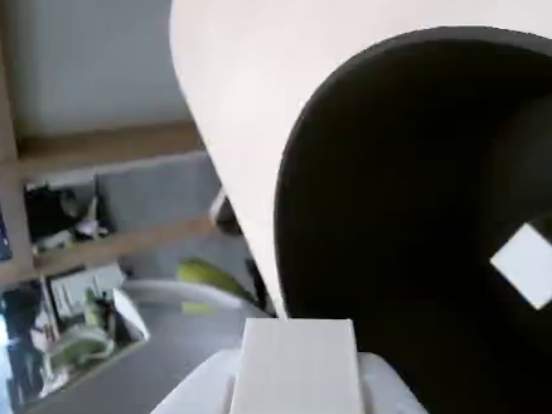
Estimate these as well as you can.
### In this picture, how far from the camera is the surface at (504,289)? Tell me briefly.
The surface at (504,289) appears at a camera distance of 0.193 metres.

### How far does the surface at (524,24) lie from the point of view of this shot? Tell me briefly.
From where the picture was taken, the surface at (524,24) is about 0.166 metres away.

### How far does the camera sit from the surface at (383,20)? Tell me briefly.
The depth of the surface at (383,20) is 0.211 metres.

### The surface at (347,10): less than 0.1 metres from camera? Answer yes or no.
no

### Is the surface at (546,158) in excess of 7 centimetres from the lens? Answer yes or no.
yes

